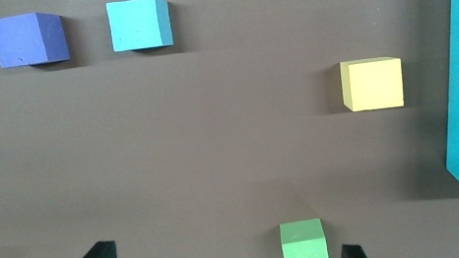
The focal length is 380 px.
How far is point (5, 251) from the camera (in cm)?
59.6
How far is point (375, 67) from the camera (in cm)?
46.0
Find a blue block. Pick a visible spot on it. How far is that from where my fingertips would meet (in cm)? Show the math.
Where the fingertips would meet: at (232, 252), depth ≈ 16.4 cm
Blue block: at (140, 21), depth ≈ 46.1 cm
Forward = object depth - fingertip depth = 46.1 - 16.4 = 29.7 cm
Right of the fingertips ≈ -13.1 cm
Down from the fingertips ≈ -17.2 cm
Straight-line distance = √(forward² + right² + down²) = √(29.7² + (-13.1)² + (-17.2)²) = 36.7 cm
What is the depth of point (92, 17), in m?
0.520
